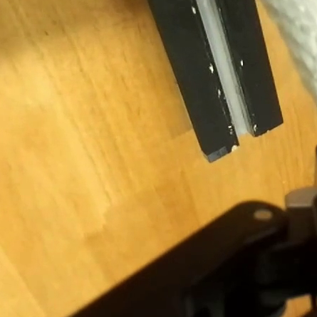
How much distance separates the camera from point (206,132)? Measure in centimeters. roughly 38.1cm
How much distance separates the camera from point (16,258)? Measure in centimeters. roughly 45.0cm
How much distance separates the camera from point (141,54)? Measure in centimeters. roughly 40.0cm
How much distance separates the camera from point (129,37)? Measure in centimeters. roughly 39.0cm
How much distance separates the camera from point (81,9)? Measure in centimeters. roughly 37.0cm
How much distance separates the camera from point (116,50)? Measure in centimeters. roughly 39.2cm
